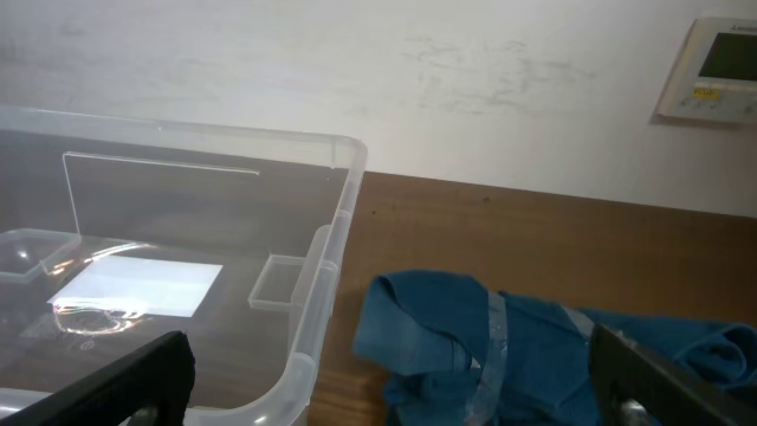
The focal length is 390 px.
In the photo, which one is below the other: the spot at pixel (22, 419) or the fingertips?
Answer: In the photo, the spot at pixel (22, 419) is below the fingertips.
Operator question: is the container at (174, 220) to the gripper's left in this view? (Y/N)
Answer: Y
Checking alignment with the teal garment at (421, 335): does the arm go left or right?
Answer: From what I can see, right.
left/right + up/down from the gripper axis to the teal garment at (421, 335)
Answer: It's 29 millimeters to the right and 102 millimeters down in the gripper's frame.
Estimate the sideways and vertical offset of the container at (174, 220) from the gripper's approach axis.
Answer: The sideways and vertical offset from the gripper's axis to the container at (174, 220) is 205 millimeters to the left and 98 millimeters down.
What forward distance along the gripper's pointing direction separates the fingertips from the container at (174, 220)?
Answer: Still 274 millimeters.
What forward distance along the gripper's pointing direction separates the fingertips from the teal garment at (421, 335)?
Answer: Around 118 millimeters to go.
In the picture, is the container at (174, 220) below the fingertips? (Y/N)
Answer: N.
